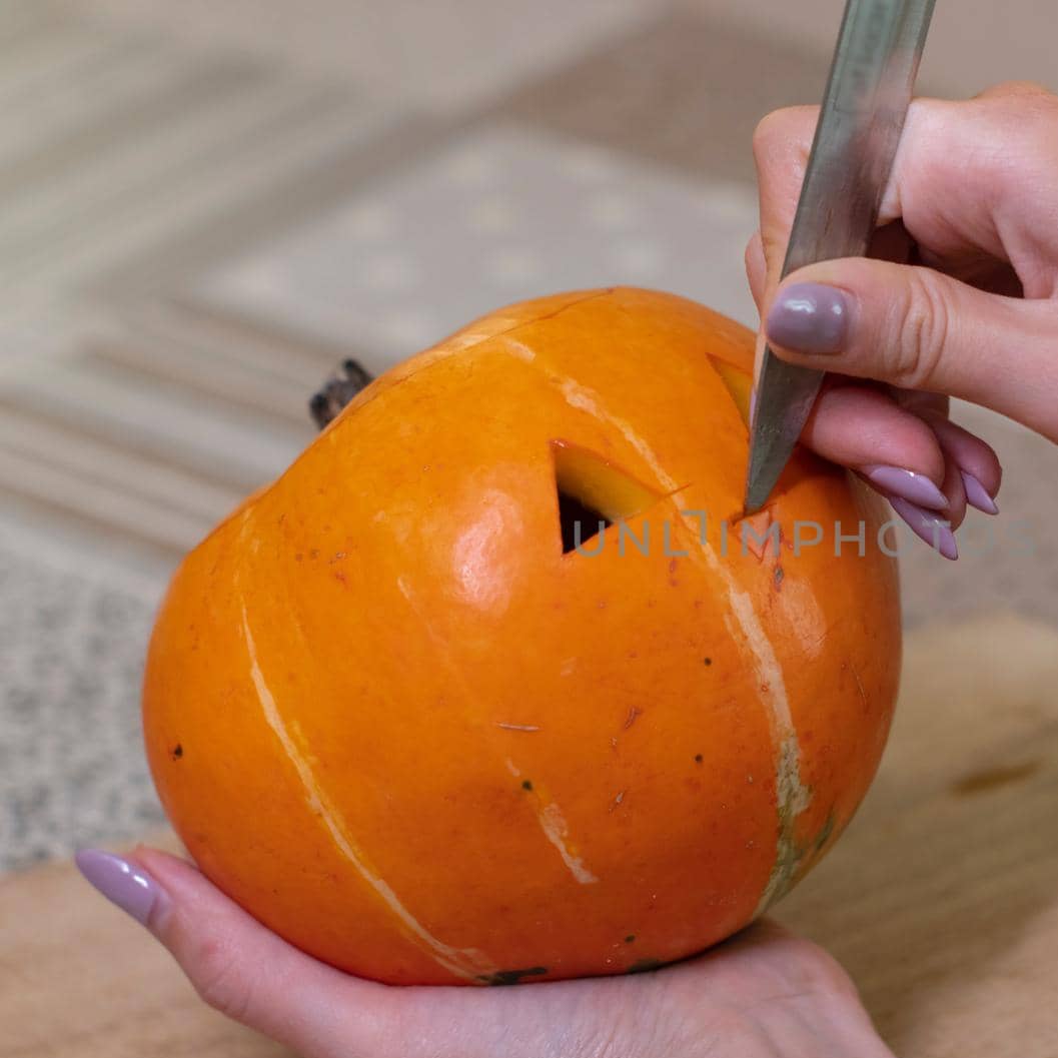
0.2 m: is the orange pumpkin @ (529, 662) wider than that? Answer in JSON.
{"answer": false}
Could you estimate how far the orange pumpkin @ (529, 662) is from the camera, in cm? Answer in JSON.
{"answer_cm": 49.0}
